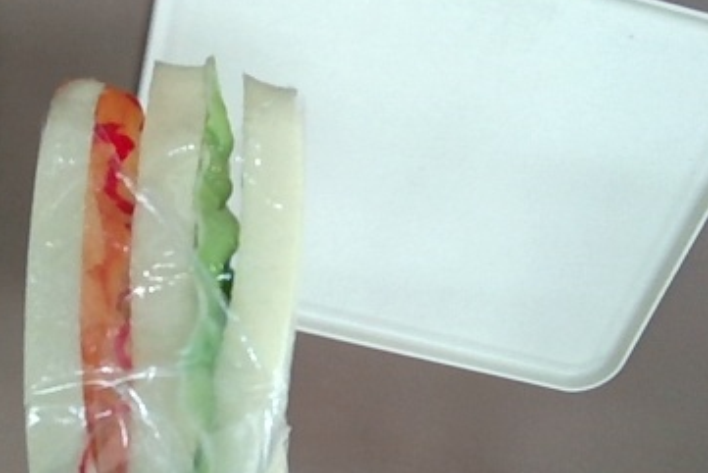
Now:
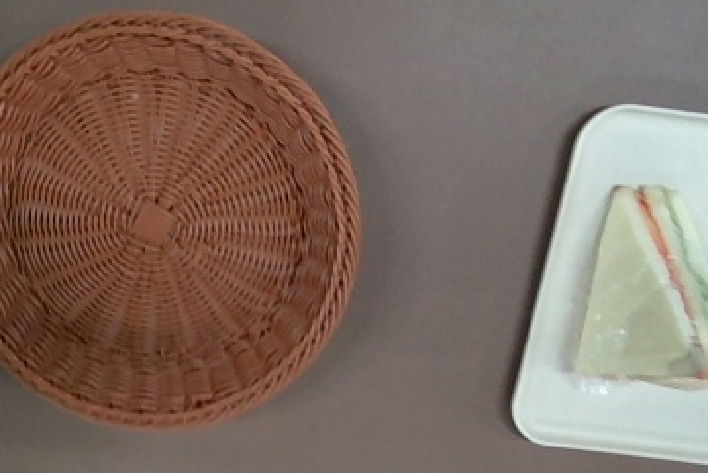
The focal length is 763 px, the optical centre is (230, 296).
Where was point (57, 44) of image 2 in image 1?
out of view
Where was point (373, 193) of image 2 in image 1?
out of view
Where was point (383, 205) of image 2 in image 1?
out of view
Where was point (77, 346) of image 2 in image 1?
out of view
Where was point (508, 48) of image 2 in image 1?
out of view
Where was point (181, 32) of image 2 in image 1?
out of view
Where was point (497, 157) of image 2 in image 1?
out of view
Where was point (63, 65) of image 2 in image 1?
out of view
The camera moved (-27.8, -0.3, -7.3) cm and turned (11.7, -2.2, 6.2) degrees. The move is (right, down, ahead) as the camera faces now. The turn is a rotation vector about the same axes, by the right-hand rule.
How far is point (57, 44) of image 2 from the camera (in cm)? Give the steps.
In image 1: out of view, so can't triangulate
Depth by eye ≈ 49.2 cm
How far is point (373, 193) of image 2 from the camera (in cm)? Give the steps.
In image 1: out of view, so can't triangulate
Depth by eye ≈ 56.4 cm
